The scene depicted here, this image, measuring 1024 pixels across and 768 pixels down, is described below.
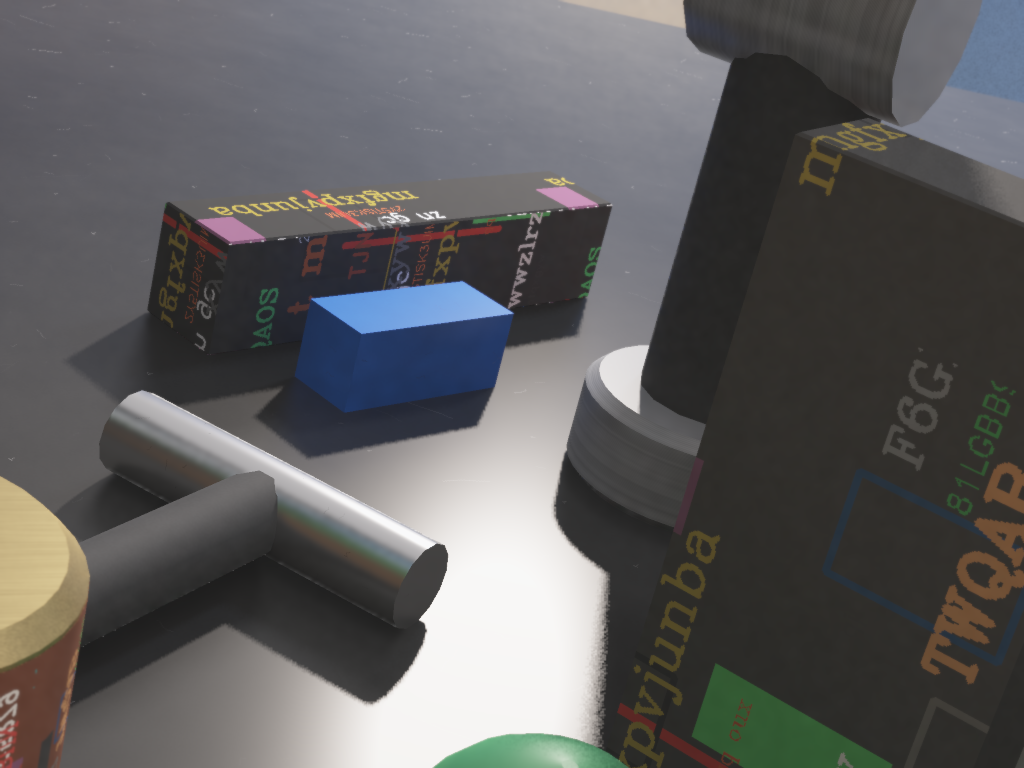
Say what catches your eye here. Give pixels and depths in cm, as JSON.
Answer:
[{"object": "block", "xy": [402, 345], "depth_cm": 66.1}]

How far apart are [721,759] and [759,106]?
22.4 centimetres

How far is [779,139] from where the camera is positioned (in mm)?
594

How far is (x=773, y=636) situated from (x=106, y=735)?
0.537ft

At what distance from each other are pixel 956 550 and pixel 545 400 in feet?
1.00

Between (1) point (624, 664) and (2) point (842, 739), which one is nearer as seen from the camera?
(2) point (842, 739)

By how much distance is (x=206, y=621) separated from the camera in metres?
0.52

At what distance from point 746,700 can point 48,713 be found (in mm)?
195

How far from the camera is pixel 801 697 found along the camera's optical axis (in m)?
0.45

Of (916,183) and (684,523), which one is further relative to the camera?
(684,523)

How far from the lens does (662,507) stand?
0.63 metres

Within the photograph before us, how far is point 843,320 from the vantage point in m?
0.42

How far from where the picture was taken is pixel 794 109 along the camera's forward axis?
1.932 ft

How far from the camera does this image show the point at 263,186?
33.42 inches

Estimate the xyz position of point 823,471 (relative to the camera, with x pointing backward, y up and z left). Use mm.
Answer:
(-430, -20, -71)

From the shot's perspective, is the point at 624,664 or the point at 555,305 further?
the point at 555,305

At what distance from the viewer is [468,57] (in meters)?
1.15

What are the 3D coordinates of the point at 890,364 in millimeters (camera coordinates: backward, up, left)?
(-415, 4, -83)
